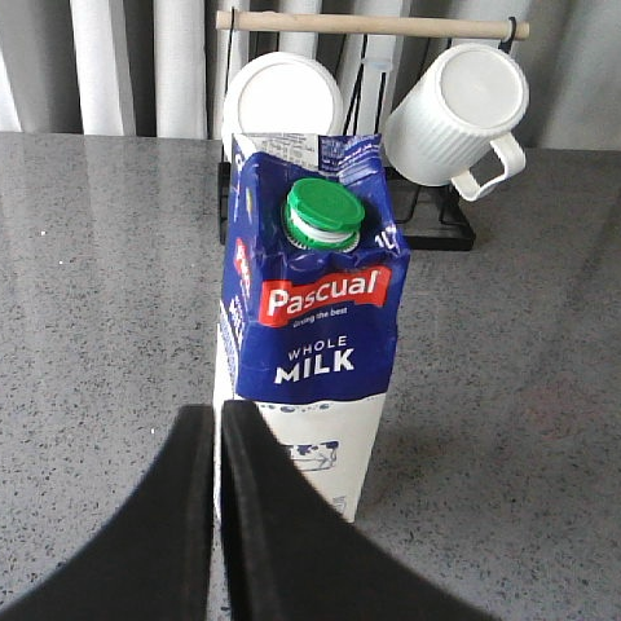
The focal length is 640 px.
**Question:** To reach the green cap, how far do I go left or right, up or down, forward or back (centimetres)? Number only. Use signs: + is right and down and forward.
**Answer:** (+3.6, -1.3, +13.5)

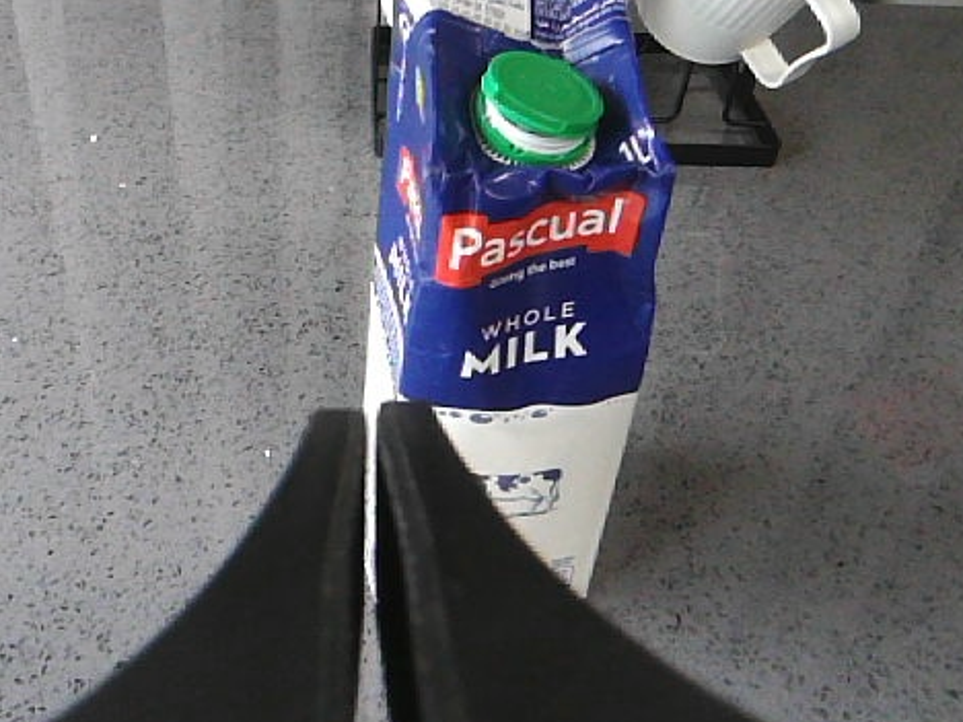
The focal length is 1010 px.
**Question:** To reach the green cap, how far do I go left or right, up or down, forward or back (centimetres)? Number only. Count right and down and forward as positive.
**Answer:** (+3.6, -1.3, +13.5)

